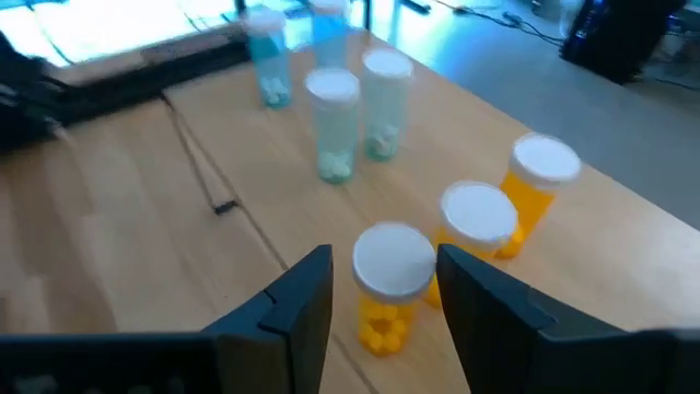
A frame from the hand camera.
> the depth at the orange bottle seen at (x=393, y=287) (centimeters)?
10.6 centimeters
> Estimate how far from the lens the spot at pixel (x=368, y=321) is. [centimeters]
13.4 centimeters
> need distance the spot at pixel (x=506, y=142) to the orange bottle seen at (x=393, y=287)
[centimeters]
17.7 centimeters
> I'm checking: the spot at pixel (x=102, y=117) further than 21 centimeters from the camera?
yes
